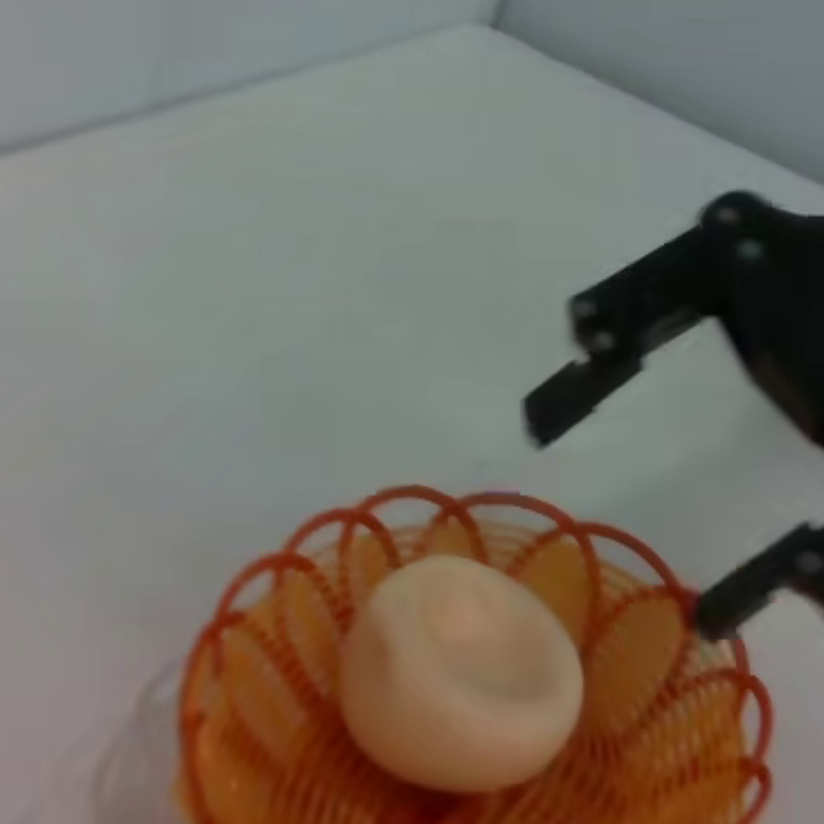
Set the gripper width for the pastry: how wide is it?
About 5.9 cm.
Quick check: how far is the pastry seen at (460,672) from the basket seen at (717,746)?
About 7.7 cm.
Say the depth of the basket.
About 35.9 cm.
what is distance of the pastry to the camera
About 33.3 cm.
